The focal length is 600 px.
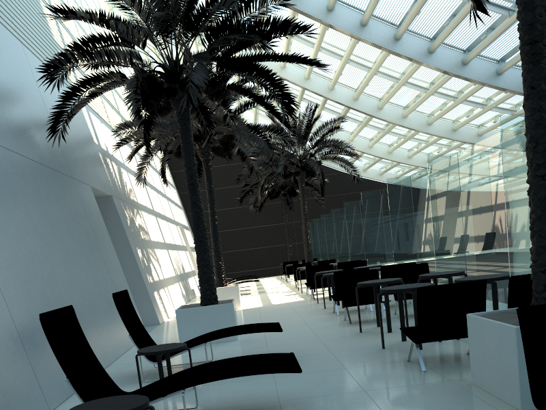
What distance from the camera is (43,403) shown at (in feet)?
19.4

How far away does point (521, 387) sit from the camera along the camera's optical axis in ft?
14.3

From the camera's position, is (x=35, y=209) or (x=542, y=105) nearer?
(x=542, y=105)

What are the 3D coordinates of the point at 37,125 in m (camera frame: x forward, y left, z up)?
(10.19, 3.91, 1.29)

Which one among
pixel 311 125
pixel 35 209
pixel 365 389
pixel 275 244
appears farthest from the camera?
pixel 275 244

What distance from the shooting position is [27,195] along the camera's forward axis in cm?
823

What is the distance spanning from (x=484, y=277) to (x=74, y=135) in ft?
29.2

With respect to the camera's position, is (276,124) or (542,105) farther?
(276,124)

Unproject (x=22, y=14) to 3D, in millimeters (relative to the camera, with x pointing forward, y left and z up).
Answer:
(12380, 4881, 3612)

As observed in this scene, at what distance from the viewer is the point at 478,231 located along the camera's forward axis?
954cm

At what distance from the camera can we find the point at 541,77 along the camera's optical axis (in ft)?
16.6

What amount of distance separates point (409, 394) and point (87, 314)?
17.5 feet

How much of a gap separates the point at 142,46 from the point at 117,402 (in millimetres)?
7431

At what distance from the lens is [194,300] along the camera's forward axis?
71.8 feet

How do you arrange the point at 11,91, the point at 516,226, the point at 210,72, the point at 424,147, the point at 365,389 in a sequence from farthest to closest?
the point at 424,147 > the point at 210,72 > the point at 11,91 > the point at 516,226 > the point at 365,389

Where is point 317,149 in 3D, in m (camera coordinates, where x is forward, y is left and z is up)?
(24.72, -1.76, 2.10)

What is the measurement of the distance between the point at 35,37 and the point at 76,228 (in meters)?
4.83

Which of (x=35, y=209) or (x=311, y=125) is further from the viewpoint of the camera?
(x=311, y=125)

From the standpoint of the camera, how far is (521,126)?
743 centimetres

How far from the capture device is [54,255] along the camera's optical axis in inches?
326

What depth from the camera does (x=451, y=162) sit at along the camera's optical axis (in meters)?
10.3

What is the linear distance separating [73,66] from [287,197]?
2469 cm

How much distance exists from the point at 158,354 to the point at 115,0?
574 centimetres
